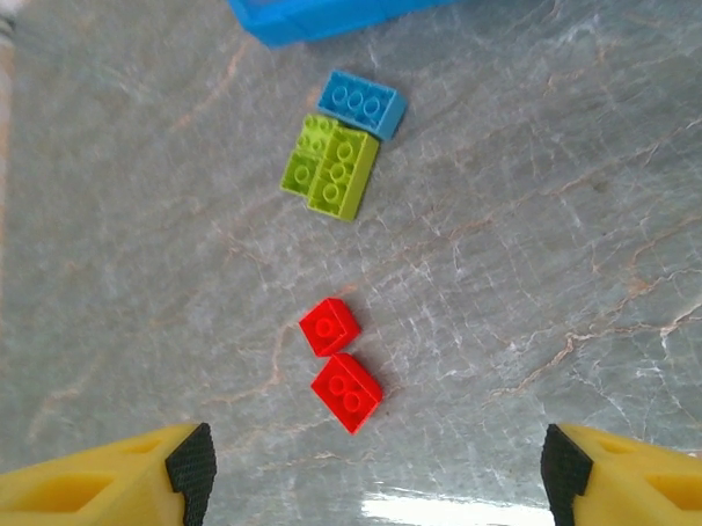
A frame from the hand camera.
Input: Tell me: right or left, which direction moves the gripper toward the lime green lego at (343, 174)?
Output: Left
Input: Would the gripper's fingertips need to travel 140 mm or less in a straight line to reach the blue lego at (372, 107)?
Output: No
